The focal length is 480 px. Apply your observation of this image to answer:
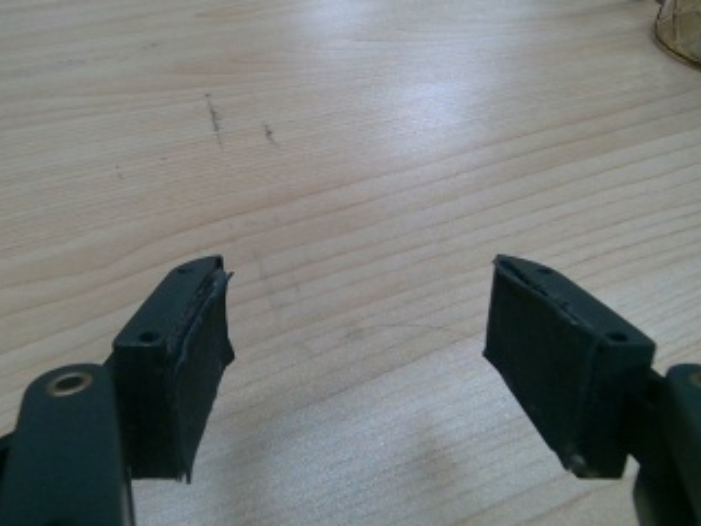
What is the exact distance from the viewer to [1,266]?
155mm

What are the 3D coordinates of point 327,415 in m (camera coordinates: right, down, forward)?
(-0.007, 0.042, 0.131)

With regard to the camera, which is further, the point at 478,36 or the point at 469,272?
the point at 478,36

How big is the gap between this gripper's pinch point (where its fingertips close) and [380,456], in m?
0.045

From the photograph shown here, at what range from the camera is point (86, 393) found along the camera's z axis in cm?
6.2

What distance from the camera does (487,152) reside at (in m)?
0.203

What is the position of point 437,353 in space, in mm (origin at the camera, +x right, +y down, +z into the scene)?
(25, 27, 145)

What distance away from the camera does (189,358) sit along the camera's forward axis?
7.5 cm

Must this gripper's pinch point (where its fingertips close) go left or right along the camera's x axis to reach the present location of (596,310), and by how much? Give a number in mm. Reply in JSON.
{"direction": "right", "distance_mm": 40}

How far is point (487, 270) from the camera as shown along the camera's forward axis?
0.165m

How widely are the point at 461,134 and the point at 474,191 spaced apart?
0.114ft

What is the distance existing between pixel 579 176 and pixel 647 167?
0.097 feet

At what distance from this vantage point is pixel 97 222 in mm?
169

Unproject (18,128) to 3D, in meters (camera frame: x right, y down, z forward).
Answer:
(-0.148, -0.060, 0.199)

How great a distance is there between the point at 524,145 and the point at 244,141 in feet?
0.389

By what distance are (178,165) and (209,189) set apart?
0.020m

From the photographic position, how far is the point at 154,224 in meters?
0.170

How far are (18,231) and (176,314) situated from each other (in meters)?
0.132

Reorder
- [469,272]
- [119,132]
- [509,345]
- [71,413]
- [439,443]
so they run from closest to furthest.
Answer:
[71,413] → [509,345] → [439,443] → [469,272] → [119,132]

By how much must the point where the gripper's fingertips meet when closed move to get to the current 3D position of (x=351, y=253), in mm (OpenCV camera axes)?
(0, -11, 53)

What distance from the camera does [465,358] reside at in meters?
0.144

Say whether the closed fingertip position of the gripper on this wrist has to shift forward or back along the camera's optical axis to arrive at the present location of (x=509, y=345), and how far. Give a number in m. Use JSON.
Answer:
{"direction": "back", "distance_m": 0.017}

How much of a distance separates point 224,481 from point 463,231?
0.114m

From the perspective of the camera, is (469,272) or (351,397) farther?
(469,272)

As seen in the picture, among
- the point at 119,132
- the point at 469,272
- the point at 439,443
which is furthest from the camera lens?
the point at 119,132

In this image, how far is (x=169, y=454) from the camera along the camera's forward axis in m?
0.070

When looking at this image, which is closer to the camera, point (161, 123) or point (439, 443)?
point (439, 443)
